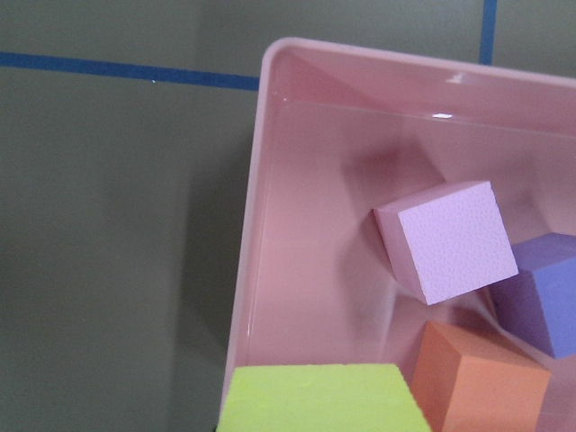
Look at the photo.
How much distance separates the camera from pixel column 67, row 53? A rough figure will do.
approx. 30 centimetres
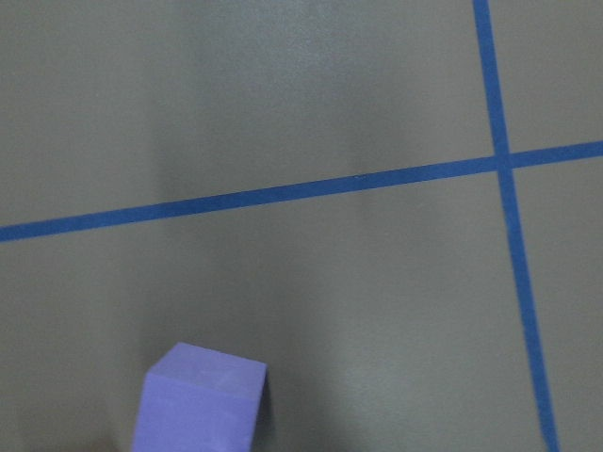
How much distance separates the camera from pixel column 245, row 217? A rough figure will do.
approx. 29 centimetres
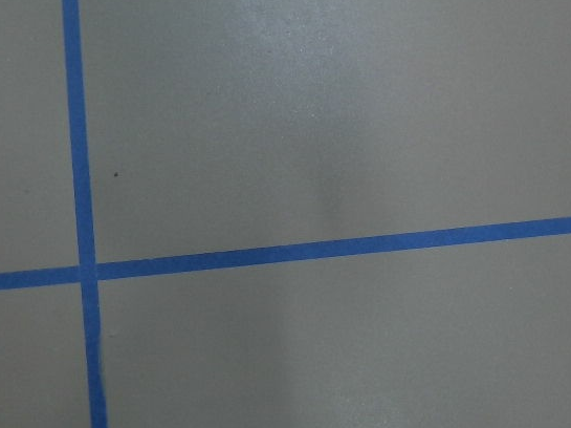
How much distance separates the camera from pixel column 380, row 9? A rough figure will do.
approx. 31 centimetres
